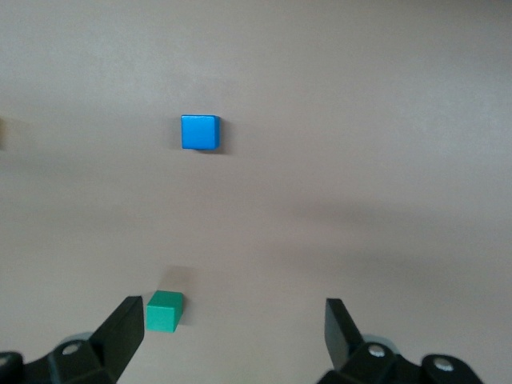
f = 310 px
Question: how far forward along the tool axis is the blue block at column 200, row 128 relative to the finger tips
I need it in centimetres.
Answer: Approx. 31.5 centimeters

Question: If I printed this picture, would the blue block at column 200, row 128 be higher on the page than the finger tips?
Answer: Yes

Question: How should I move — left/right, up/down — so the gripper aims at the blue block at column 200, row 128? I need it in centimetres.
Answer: Left 7.2 centimeters / up 12.1 centimeters

